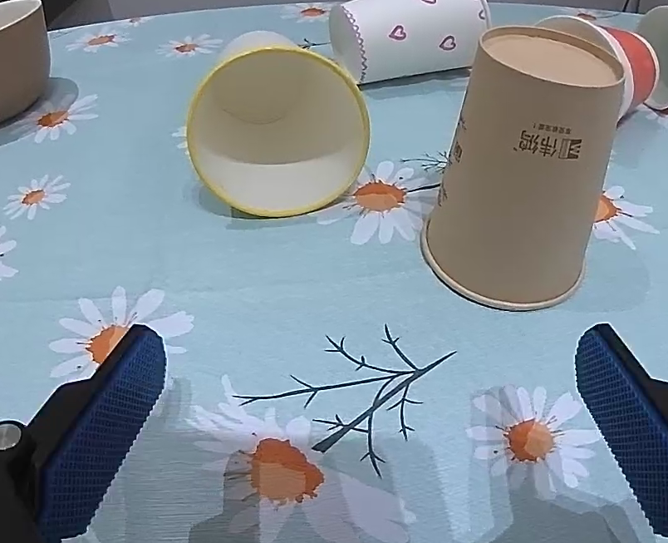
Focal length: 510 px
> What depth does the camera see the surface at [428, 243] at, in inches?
About 7.9 in from the camera.
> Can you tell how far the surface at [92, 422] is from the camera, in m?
I'd say 0.083 m.
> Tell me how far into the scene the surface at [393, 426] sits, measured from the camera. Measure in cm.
I'd estimate 15.2 cm.
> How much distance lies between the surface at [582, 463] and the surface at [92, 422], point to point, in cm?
Just about 13.4 cm.
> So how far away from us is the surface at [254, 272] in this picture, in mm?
It's 198 mm away.
